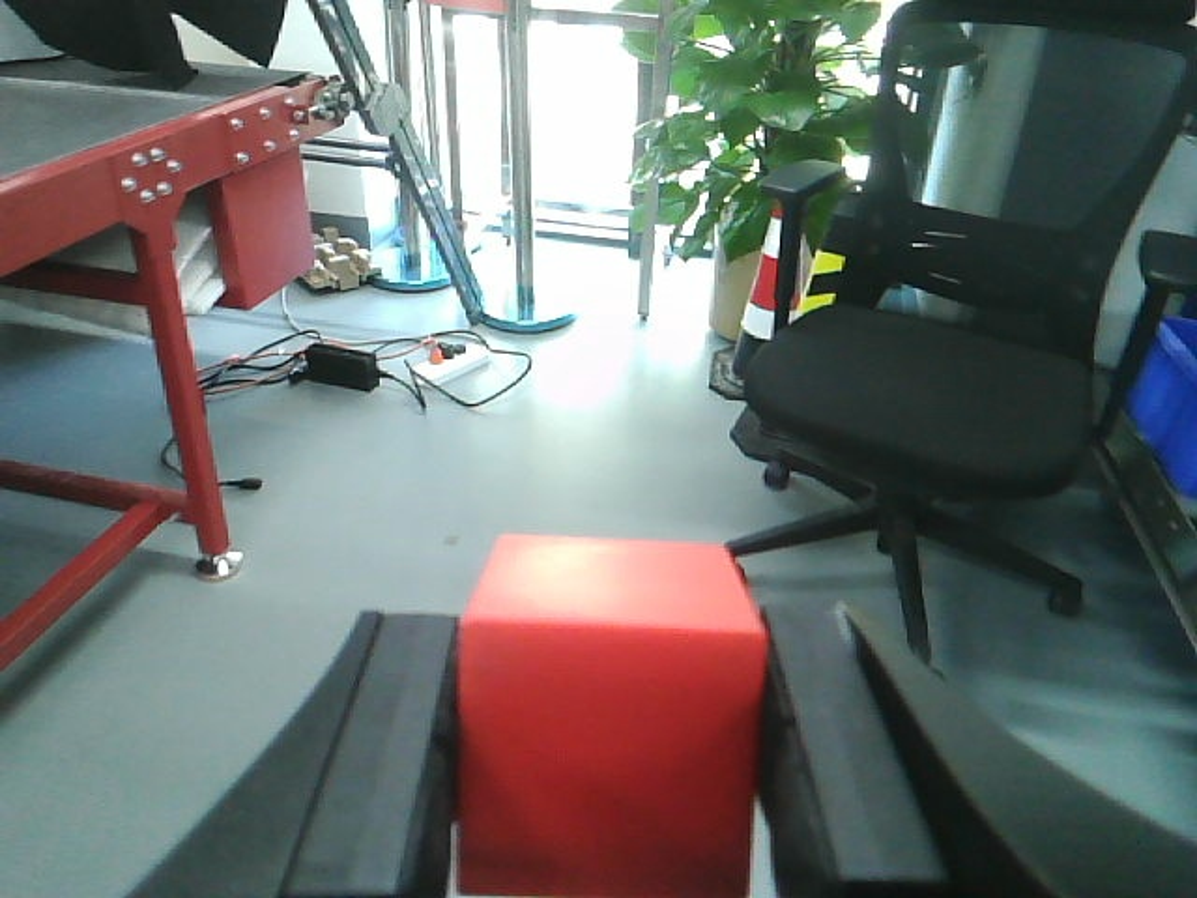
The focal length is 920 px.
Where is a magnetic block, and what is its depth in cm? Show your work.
Position in the image: (612, 655)
Edge pixels: (458, 713), (759, 724)
Size in the image = sqrt((759 - 458)**2 + (724 - 713)**2) = 301 px
Physical size ~ 3.0 cm
Depth = focal length * physical size / size in the image = 920 * 3.0 / 301 = 9.2 cm
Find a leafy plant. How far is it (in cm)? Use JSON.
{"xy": [767, 79], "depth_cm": 208.9}
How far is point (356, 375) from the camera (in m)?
2.247
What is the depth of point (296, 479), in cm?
192.0
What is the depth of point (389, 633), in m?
0.094
